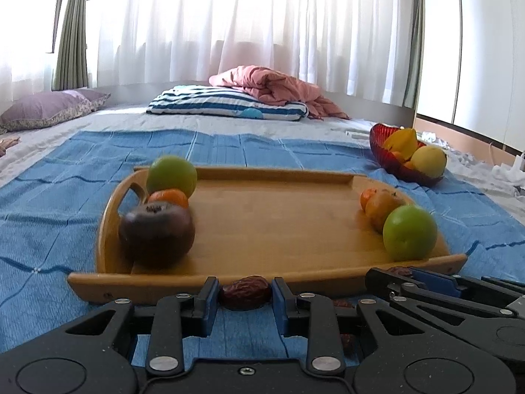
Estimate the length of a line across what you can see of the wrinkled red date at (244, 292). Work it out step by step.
True size ≈ 1.7 cm
Edges: (240, 279), (249, 309)
Apparent size = sqrt((249 - 240)^2 + (309 - 279)^2) = 31 px
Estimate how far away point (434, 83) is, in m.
1.31
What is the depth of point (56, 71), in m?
1.17
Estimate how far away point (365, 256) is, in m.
0.27
